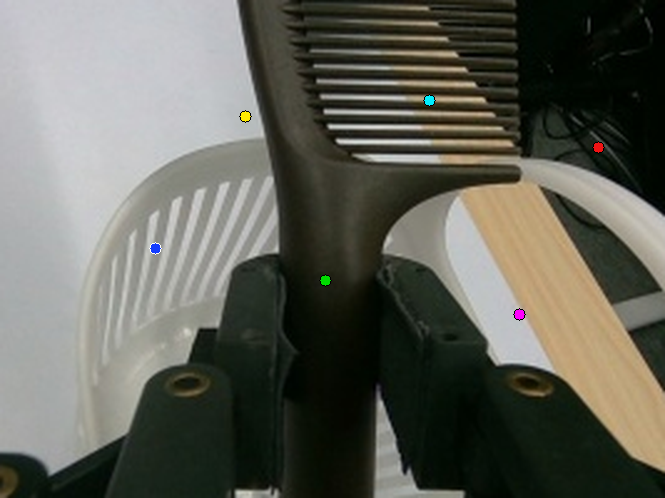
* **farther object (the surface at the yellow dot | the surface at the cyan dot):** The surface at the yellow dot.
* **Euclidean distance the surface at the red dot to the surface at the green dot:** 1659 mm.
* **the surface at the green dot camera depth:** 92 mm.
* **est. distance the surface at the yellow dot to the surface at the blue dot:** 141 mm.
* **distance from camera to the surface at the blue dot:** 143 mm.
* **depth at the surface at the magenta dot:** 279 mm.
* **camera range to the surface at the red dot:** 1557 mm.
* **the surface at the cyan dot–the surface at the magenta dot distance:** 206 mm.
